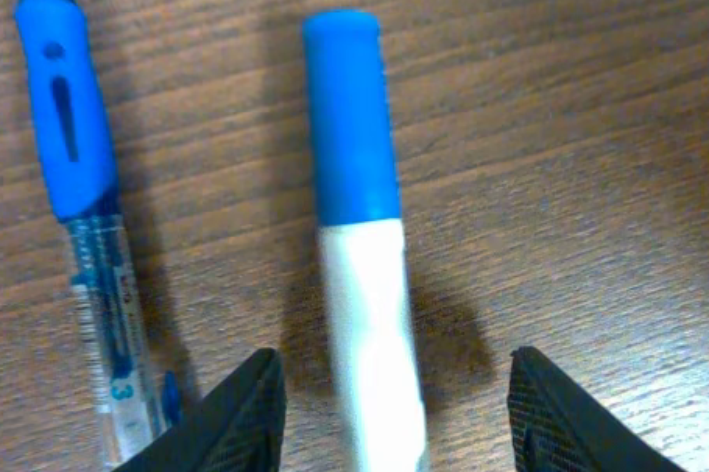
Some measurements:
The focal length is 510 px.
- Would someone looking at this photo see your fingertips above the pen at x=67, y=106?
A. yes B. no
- B
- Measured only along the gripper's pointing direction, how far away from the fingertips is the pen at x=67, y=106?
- 1.7 centimetres.
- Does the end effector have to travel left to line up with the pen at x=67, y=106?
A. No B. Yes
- B
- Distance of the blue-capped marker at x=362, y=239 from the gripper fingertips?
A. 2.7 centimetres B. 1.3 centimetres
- A
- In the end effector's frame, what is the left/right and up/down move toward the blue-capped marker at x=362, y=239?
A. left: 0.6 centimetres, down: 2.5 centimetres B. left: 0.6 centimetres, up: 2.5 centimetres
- B
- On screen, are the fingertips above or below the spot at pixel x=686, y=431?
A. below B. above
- B
